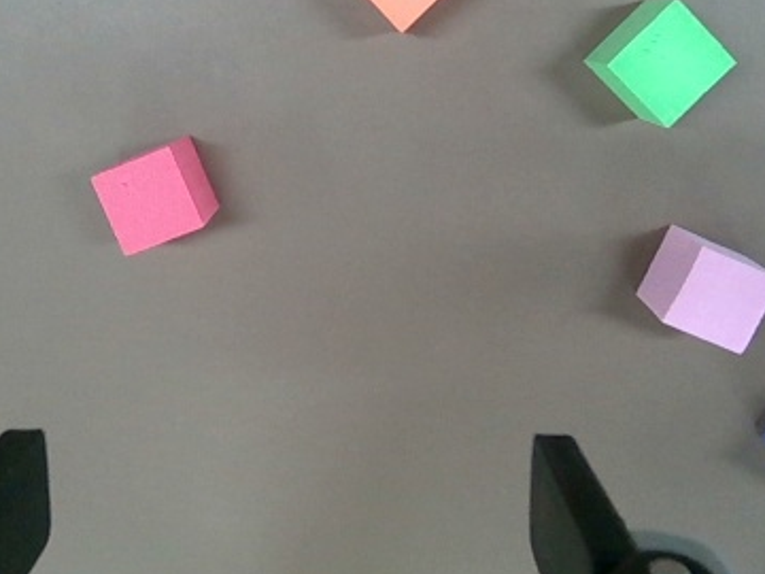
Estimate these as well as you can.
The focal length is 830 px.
Distance from the fingertips to the pink cube at pixel (156, 194): 41.3 centimetres.
